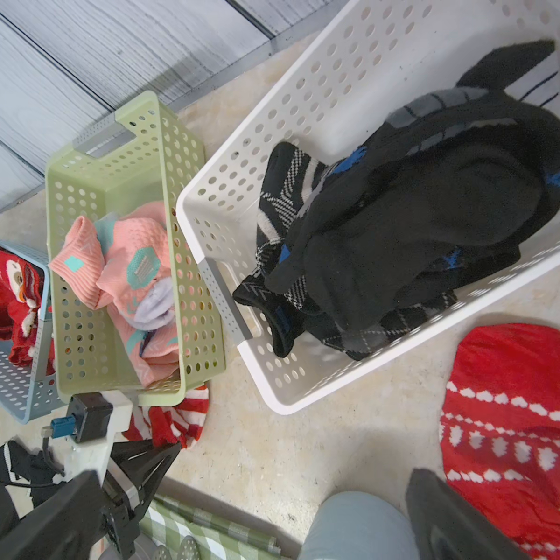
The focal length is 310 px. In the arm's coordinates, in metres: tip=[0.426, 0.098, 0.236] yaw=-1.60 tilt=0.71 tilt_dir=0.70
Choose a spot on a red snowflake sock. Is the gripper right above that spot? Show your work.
Red snowflake sock: at (516, 389)
Where the gripper would land: (378, 368)
Offset right in the picture ≈ 0.097 m
Offset up in the picture ≈ -0.005 m
Picture right, in the arm's axes = (cos(yaw), sin(yaw)) = (cos(-1.60), sin(-1.60)) = (-0.029, -1.000)
Picture up, in the arm's axes = (-sin(yaw), cos(yaw)) = (1.000, -0.029)
Move = offset right × picture right + offset up × picture up = 0.097 × (-0.029, -1.000) + (-0.005) × (1.000, -0.029) = (-0.008, -0.097) m
Target = tip + move = (0.426, 0.098) + (-0.008, -0.097) = (0.418, 0.001) m
Distance to move = √((-0.008)² + (-0.097)²) = 0.097 m
Lined up (within 0.02 m)? 0.097 ≥ 0.02, so no
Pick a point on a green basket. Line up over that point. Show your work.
Green basket: at (146, 171)
Where the gripper would land: (378, 368)
Offset right in the picture ≈ -0.297 m
Offset up in the picture ≈ 0.225 m
Picture right, in the arm's axes = (cos(yaw), sin(yaw)) = (cos(-1.60), sin(-1.60)) = (-0.029, -1.000)
Picture up, in the arm's axes = (-sin(yaw), cos(yaw)) = (1.000, -0.029)
Move = offset right × picture right + offset up × picture up = -0.297 × (-0.029, -1.000) + 0.225 × (1.000, -0.029) = (0.234, 0.290) m
Target = tip + move = (0.426, 0.098) + (0.234, 0.290) = (0.660, 0.388) m
Distance to move = √(0.234² + 0.290²) = 0.373 m
Lined up before the move (within 0.02 m)? 0.373 ≥ 0.02, so no
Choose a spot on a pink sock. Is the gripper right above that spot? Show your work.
Pink sock: at (77, 263)
Where the gripper would land: (378, 368)
Offset right in the picture ≈ -0.290 m
Offset up in the picture ≈ 0.096 m
Picture right, in the arm's axes = (cos(yaw), sin(yaw)) = (cos(-1.60), sin(-1.60)) = (-0.029, -1.000)
Picture up, in the arm's axes = (-sin(yaw), cos(yaw)) = (1.000, -0.029)
Move = offset right × picture right + offset up × picture up = -0.290 × (-0.029, -1.000) + 0.096 × (1.000, -0.029) = (0.104, 0.287) m
Target = tip + move = (0.426, 0.098) + (0.104, 0.287) = (0.530, 0.385) m
Distance to move = √(0.104² + 0.287²) = 0.305 m
Lined up (within 0.02 m)? 0.305 ≥ 0.02, so no
